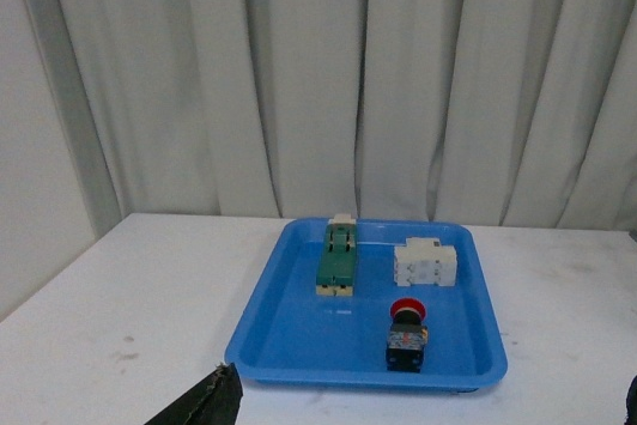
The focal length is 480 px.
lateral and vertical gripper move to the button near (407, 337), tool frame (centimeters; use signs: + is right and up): [1.6, -21.7]
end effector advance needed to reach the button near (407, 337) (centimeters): 29.1
